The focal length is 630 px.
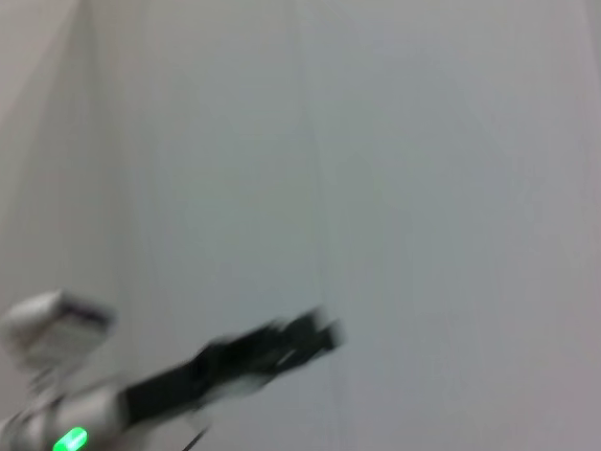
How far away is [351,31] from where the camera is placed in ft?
2.318

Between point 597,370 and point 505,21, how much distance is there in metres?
0.303

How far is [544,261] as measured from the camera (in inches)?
20.67

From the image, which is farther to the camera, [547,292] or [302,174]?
[302,174]

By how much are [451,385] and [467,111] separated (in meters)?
0.262

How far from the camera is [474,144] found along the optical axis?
0.588 metres

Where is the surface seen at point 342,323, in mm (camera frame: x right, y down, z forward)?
(47, 111, 716)

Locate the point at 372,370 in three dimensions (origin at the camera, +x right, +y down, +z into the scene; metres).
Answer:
(0.078, 0.157, 0.683)

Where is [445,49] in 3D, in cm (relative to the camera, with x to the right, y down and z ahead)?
(13.9, -16.8, 60.4)

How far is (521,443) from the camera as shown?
0.553 metres

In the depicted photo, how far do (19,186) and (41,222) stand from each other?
7.0cm

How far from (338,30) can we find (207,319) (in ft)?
1.479

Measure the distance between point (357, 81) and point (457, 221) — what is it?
0.205m

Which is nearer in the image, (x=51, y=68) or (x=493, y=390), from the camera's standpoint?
(x=493, y=390)

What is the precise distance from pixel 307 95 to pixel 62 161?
0.572 metres

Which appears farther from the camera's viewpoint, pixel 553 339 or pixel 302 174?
pixel 302 174

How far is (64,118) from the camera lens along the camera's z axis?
3.805 ft

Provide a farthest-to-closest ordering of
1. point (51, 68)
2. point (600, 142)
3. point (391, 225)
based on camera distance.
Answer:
point (51, 68)
point (391, 225)
point (600, 142)

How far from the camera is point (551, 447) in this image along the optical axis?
530 millimetres

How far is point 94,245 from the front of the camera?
44.61 inches

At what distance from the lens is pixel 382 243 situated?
67.8 cm

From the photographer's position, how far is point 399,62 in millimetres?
654

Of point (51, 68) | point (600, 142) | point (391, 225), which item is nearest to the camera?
point (600, 142)
